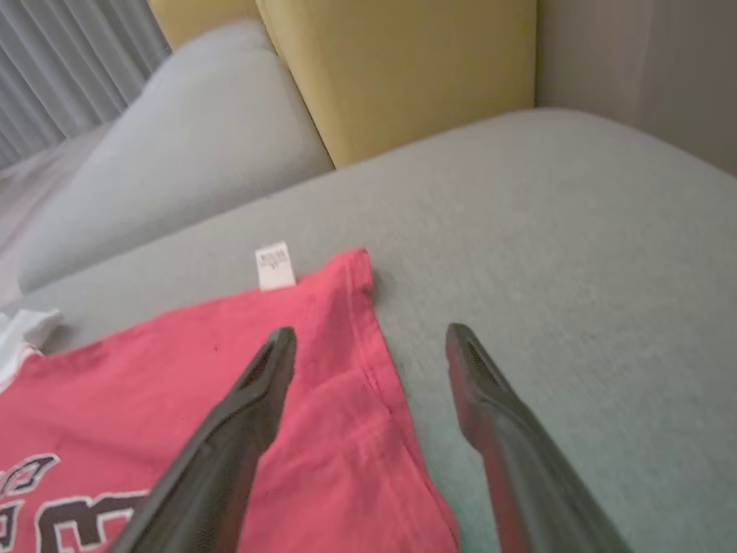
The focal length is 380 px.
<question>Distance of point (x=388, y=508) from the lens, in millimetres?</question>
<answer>That's 154 mm.</answer>
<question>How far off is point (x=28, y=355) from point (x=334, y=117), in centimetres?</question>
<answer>Just about 44.1 cm.</answer>
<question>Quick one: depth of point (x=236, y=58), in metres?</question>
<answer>It's roughly 1.280 m from the lens.</answer>
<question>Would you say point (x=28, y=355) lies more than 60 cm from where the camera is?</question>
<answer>nope</answer>
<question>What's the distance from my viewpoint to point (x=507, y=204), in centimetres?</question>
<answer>30.2 cm from the camera.</answer>
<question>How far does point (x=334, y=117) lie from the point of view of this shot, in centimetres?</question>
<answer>I'd estimate 54.2 cm.</answer>
